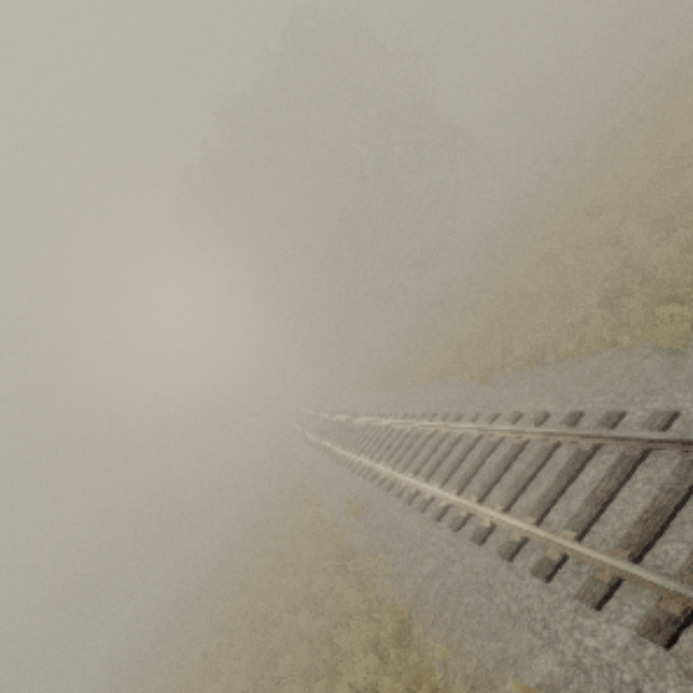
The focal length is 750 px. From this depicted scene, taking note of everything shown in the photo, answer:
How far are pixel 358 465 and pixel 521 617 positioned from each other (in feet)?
51.4

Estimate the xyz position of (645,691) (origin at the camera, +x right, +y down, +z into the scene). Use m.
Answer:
(2.42, 2.87, 6.30)

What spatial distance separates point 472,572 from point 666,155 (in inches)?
511

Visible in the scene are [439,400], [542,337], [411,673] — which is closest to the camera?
[411,673]

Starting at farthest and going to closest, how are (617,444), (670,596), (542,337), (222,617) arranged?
(222,617)
(542,337)
(617,444)
(670,596)

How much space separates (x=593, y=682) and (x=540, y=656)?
1.07m

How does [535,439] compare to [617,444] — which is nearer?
[617,444]

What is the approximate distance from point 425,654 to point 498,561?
2.09 metres

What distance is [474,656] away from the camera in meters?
9.33

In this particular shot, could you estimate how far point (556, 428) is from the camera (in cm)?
1137

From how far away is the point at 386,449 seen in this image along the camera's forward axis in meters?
22.2

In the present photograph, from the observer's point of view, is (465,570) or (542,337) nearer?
(465,570)

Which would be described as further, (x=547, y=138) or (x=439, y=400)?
(x=547, y=138)

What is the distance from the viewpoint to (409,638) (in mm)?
12245

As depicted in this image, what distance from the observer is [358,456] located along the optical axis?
25.8 m

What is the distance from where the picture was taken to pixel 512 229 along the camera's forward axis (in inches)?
1365

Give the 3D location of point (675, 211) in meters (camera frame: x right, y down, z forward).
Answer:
(6.56, -2.65, 16.55)

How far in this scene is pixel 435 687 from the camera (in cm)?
1009
